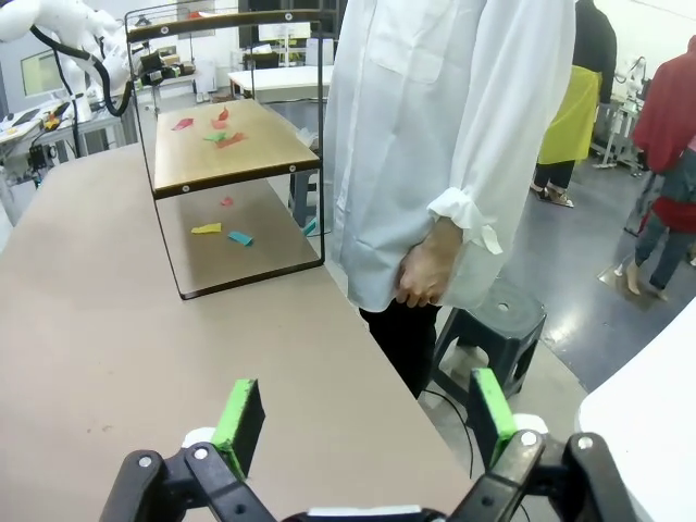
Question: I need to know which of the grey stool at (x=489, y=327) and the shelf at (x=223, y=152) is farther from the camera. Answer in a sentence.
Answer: The more distant is the grey stool.

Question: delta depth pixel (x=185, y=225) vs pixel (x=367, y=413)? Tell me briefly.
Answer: Around 278 mm deeper.

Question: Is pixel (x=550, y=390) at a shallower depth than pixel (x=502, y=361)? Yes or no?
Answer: No.

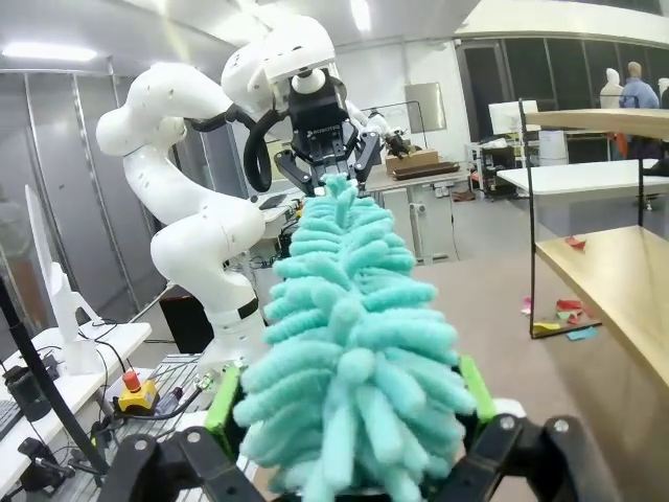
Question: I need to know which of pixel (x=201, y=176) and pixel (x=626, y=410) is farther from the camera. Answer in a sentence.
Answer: The more distant is pixel (x=201, y=176).

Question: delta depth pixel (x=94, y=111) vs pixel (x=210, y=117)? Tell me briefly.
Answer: Around 2602 mm deeper.

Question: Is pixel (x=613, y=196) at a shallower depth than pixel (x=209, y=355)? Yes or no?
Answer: No.

